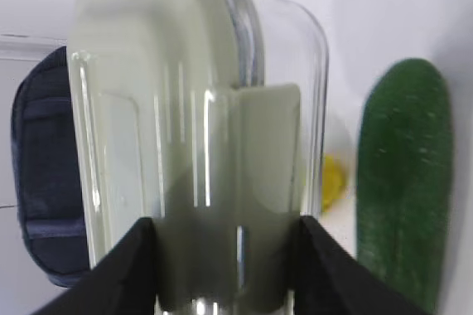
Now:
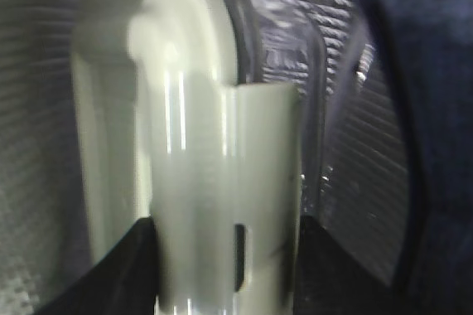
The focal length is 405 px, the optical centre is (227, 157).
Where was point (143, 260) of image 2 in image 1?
on the gripper
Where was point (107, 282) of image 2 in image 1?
on the gripper
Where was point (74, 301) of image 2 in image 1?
on the gripper
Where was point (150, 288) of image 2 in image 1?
on the gripper
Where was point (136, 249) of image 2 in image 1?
on the gripper
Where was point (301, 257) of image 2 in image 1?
on the gripper
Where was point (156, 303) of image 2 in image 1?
moved
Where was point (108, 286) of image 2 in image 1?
on the gripper
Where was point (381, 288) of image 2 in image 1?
on the gripper
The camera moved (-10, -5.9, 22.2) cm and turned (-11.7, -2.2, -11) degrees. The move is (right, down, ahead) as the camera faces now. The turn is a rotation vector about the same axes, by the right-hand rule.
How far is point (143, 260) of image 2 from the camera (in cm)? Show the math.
In image 1: it moves with the camera, so can't triangulate
Depth ≈ 9.5 cm
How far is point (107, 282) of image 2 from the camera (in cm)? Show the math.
In image 1: it moves with the camera, so can't triangulate
Depth ≈ 8.2 cm
